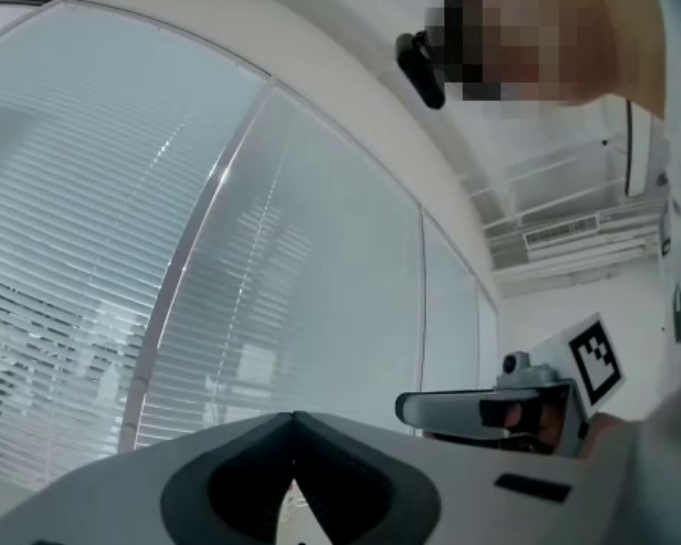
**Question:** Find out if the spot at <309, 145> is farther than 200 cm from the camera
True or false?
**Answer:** false

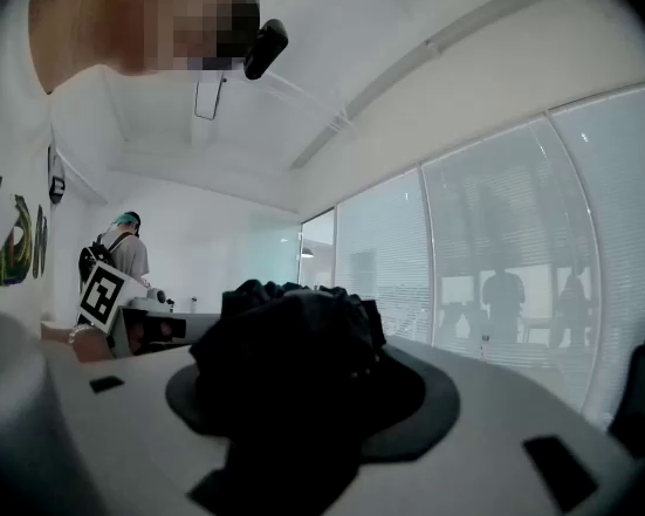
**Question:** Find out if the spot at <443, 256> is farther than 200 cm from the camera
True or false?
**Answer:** false

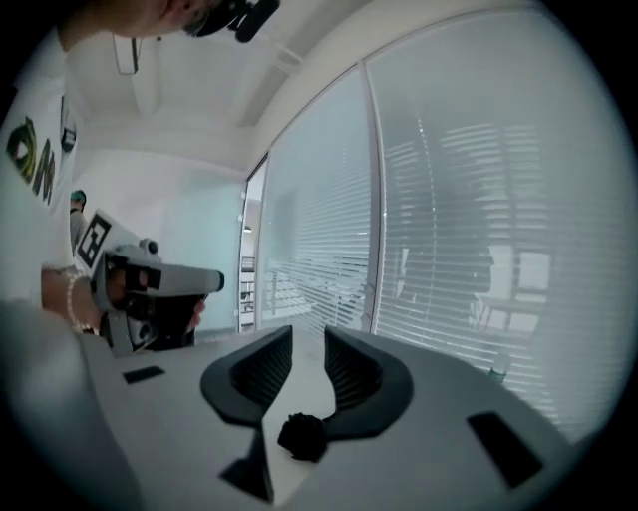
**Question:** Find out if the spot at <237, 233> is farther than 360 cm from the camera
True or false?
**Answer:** false

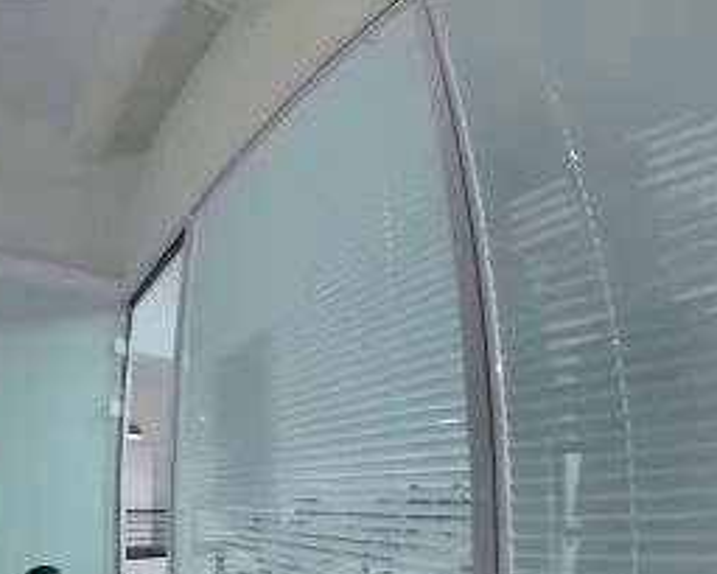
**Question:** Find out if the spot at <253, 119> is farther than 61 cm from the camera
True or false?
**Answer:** true

